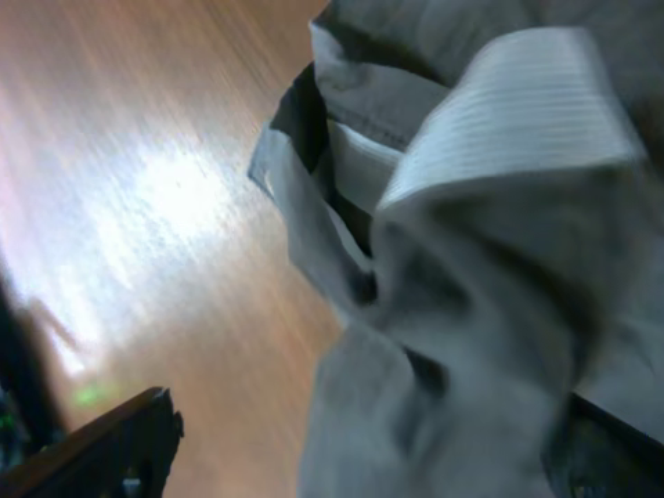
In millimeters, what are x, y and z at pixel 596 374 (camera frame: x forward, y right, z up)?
(184, 113, -53)

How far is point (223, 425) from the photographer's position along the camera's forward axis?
0.983 ft

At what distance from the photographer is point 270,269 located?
11.08 inches

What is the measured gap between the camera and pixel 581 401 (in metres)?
0.08

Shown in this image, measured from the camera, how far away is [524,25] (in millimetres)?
202

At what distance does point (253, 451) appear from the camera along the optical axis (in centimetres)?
28.8

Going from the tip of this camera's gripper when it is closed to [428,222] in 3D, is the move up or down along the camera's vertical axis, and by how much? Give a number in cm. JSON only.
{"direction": "up", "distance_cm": 4.6}

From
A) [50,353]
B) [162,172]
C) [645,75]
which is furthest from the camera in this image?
[50,353]

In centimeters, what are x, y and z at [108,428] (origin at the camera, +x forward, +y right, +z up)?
(7.4, -3.6, -2.9)

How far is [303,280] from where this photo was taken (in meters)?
0.27

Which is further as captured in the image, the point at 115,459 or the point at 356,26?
the point at 356,26

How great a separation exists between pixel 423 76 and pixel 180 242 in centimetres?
19.7

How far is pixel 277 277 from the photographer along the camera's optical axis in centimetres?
27.9

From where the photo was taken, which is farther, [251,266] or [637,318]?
[251,266]

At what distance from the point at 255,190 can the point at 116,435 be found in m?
0.22

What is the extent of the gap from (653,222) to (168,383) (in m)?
0.31

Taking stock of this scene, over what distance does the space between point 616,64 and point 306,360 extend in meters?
0.22

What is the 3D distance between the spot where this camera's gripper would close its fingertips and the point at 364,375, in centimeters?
13.1

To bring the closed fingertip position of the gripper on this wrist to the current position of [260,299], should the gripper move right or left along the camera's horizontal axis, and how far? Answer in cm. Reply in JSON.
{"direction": "left", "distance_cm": 5.0}

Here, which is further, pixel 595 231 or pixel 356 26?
pixel 356 26

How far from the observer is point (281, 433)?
278 millimetres

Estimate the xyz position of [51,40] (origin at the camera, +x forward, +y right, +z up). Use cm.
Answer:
(39.0, -23.6, 17.6)

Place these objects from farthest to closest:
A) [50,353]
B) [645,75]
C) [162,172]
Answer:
[50,353] → [162,172] → [645,75]

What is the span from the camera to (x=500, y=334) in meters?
0.18

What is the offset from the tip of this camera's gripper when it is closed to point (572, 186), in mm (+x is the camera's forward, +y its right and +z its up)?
(85, 94, 61)

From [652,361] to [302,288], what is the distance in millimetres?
177

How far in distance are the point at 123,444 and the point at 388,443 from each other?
0.16 metres
